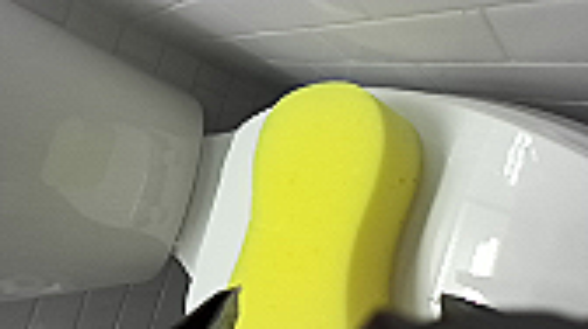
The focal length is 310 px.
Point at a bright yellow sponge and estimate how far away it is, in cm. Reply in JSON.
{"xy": [337, 155], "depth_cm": 20.1}
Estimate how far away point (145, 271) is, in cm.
50.4
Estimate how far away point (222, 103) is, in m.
0.675
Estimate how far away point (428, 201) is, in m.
0.213
